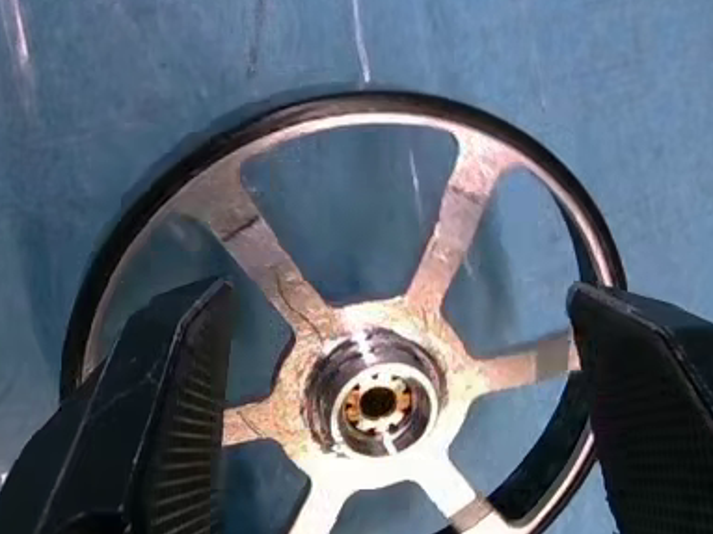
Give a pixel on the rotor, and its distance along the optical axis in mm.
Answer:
(369, 371), 108 mm

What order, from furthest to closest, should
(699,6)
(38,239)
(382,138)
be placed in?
(699,6) → (382,138) → (38,239)

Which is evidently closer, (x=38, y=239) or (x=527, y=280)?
(x=38, y=239)

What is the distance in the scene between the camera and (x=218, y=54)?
11.4 cm

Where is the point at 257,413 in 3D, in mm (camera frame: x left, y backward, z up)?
(15, -111, -22)

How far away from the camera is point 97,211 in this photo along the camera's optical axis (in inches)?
4.27

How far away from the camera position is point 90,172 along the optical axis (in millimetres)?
107

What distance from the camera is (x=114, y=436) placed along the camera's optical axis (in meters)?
0.067

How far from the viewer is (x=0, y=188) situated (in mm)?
103

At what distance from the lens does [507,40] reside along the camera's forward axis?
5.42 inches

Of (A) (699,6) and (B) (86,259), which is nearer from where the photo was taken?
(B) (86,259)

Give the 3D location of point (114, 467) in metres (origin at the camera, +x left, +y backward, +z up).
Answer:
(0.021, -0.064, -0.018)

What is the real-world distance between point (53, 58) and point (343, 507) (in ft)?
0.274

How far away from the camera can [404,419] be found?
112 mm

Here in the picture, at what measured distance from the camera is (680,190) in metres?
0.168

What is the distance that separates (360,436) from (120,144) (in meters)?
0.057

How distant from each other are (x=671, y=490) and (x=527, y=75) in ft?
0.282
